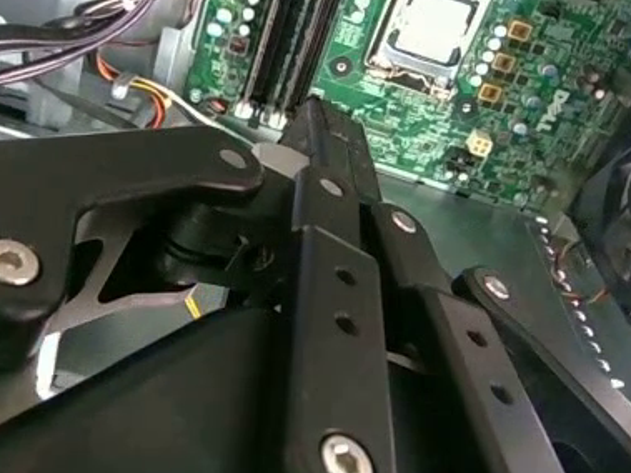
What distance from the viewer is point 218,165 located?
112 millimetres

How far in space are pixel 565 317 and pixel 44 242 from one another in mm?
312

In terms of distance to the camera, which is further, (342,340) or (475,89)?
(475,89)

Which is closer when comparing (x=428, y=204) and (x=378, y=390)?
(x=378, y=390)

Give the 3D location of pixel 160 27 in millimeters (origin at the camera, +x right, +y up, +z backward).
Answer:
(-89, 120, -368)

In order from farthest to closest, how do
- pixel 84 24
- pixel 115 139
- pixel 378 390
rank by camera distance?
pixel 84 24, pixel 115 139, pixel 378 390

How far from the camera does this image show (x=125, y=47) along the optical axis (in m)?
0.374

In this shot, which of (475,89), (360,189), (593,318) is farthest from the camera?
(475,89)

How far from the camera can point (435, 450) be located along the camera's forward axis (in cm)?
8.6

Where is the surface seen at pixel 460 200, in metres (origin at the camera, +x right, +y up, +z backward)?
(0.089, 0.023, -0.413)

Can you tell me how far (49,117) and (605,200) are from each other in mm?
317

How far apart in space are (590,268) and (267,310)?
0.311 meters

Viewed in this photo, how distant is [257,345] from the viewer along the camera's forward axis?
3.45 inches

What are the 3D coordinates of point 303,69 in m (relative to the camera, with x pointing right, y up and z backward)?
(-0.007, 0.093, -0.360)

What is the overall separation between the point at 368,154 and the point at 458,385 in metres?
0.075

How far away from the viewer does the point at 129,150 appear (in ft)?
0.337

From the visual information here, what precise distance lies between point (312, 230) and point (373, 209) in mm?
30

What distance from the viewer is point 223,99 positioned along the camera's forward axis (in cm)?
37.7

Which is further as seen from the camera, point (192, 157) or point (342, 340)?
point (192, 157)

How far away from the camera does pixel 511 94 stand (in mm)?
372

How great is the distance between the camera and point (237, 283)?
11.7cm

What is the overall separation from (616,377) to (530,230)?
0.382 feet

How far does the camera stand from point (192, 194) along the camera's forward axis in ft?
0.345
